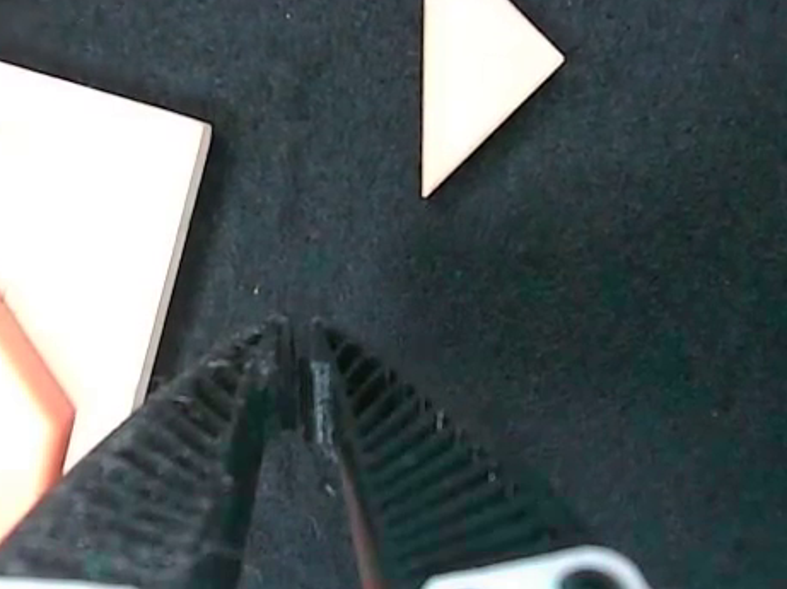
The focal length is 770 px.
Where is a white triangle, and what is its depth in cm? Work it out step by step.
Position in the image: (478, 55)
Opposite edges: (423, 57), (564, 59)
Size in pixels = √((564 − 423)² + (59 − 57)²) = 141 px
Actual size ≈ 2.5 cm
Distance = focal length × actual size / size in pixels = 770 × 2.5 / 141 = 13.7 cm
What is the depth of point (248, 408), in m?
0.110
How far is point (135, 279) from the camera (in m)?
0.149
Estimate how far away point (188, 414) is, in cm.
10.5
